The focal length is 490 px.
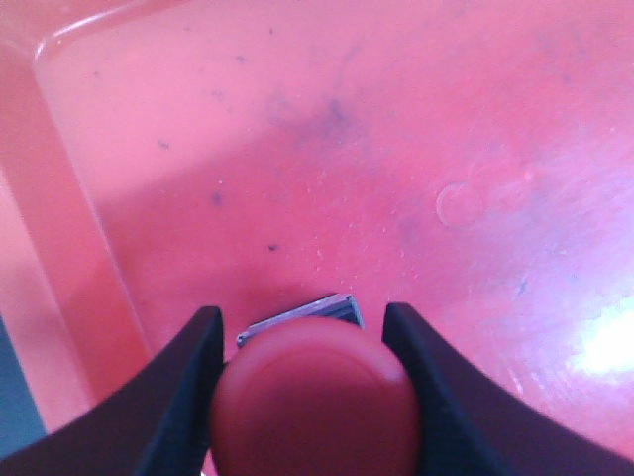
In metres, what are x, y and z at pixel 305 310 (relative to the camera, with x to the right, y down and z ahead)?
(-0.001, 0.032, 0.167)

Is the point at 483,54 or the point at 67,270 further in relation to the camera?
the point at 483,54

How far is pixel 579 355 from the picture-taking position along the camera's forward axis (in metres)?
0.17

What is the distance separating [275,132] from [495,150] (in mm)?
79

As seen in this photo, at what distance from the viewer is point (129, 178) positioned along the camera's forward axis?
6.89 inches

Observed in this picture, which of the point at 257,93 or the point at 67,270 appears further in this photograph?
the point at 257,93

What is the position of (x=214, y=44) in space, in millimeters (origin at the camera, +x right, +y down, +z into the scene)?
(-34, -63, 180)

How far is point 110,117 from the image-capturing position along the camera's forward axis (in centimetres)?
17.7

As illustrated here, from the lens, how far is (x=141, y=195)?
175 mm

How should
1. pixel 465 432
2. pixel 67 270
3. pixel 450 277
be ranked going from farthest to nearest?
pixel 450 277, pixel 67 270, pixel 465 432

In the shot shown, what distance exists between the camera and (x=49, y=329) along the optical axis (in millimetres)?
139

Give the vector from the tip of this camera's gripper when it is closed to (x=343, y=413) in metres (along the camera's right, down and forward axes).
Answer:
(0.006, 0.005, -0.032)

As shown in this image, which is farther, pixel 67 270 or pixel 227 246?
pixel 227 246

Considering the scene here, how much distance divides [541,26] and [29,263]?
0.618 ft

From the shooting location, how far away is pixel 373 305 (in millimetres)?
170

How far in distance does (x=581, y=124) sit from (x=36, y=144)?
18.8 cm

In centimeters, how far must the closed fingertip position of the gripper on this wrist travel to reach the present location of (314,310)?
4.6

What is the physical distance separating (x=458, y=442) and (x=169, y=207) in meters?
0.13

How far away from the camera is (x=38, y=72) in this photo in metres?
0.17

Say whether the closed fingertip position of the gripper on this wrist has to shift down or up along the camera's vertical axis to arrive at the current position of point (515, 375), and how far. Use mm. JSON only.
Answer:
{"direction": "down", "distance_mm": 24}

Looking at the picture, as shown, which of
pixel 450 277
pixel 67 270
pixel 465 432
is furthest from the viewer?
pixel 450 277

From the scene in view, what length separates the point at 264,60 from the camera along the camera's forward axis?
181 millimetres

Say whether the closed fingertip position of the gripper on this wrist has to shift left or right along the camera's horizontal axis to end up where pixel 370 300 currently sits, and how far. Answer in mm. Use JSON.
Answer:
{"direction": "right", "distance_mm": 22}

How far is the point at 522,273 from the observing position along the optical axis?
0.17 meters

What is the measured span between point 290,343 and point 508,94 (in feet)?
0.43

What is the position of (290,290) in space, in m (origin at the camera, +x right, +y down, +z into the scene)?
(-0.006, 0.026, 0.170)

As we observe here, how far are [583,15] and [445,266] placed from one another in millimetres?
106
